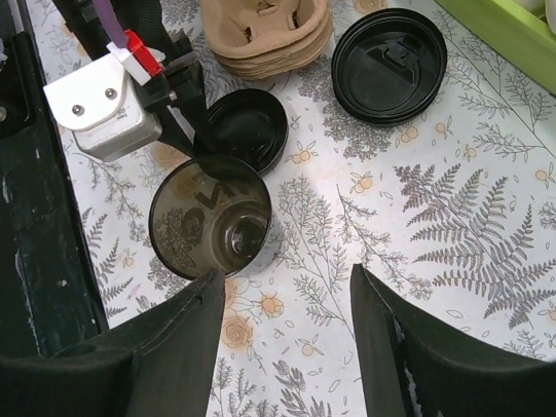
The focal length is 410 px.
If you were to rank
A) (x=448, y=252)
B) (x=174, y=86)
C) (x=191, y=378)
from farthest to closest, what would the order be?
(x=448, y=252), (x=174, y=86), (x=191, y=378)

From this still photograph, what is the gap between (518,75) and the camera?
341mm

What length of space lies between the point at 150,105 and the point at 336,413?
262 millimetres

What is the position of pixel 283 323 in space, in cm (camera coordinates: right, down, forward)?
(0.4, 9.7, 33.8)

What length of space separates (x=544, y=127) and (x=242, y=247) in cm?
27.4

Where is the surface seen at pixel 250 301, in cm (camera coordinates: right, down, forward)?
(-2.4, 8.1, 35.0)

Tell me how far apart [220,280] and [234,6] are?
31.6 cm

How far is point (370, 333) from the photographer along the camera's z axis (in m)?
0.11

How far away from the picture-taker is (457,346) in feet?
0.25

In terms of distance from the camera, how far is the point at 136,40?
0.21 meters

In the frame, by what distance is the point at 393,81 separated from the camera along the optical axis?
13.37 inches

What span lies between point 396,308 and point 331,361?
0.24 m

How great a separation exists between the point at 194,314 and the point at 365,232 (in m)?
0.26

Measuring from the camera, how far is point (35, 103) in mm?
467

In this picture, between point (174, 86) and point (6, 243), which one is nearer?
point (174, 86)

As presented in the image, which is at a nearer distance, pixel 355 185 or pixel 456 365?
pixel 456 365

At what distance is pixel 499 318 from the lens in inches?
11.79

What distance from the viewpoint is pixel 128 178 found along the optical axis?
410mm

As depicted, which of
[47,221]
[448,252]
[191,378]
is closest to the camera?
[191,378]

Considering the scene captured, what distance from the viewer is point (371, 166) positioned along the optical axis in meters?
0.35

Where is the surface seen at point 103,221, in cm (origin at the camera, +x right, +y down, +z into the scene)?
(-17.3, 1.3, 40.5)

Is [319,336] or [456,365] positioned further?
[319,336]

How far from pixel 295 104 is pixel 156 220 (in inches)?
6.97
